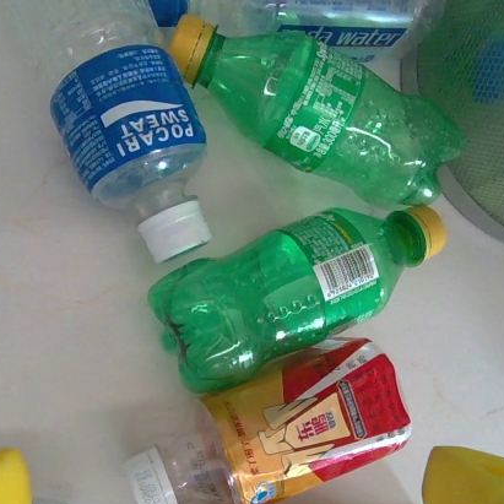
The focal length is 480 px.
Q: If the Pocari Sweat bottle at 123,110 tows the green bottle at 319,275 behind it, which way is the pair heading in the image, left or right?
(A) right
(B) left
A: B
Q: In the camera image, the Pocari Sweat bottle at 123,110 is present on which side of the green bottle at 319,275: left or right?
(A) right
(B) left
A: B
